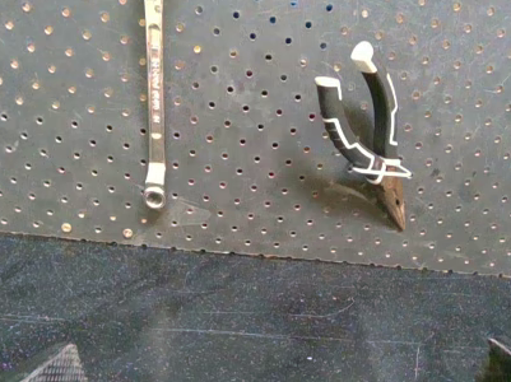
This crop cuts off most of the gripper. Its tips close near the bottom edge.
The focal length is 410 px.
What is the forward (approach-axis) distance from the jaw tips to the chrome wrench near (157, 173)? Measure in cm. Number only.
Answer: 23.1
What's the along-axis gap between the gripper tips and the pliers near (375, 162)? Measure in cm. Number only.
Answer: 22.4
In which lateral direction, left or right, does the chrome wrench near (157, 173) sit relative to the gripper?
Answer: left
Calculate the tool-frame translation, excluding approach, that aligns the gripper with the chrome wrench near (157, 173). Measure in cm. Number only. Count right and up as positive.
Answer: [-10.6, -4.3]
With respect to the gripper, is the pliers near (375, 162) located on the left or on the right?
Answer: right
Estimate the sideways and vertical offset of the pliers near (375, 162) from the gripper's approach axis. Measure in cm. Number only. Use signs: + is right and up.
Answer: [6.2, -2.7]
